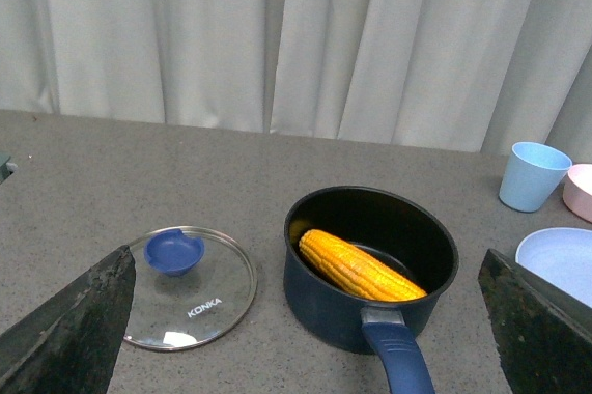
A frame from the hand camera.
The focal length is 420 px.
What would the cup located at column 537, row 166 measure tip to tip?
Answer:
My estimate is 10.5 cm.
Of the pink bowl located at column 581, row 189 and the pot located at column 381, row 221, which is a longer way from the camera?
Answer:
My answer is the pink bowl.
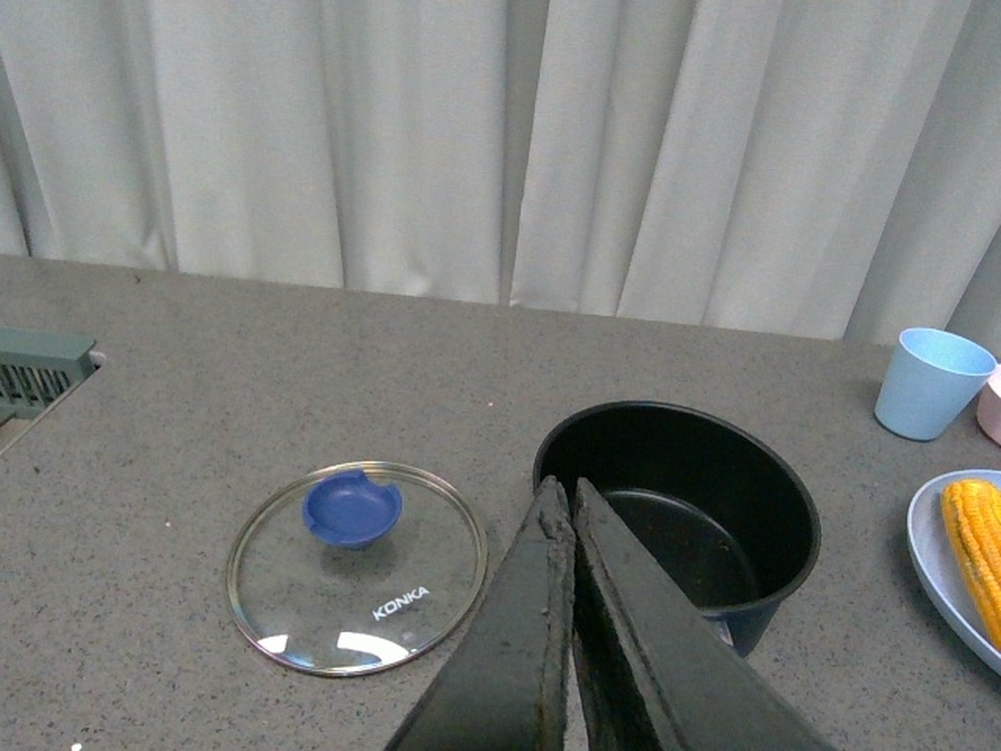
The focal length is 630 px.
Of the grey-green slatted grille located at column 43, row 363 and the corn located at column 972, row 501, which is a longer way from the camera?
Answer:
My answer is the grey-green slatted grille.
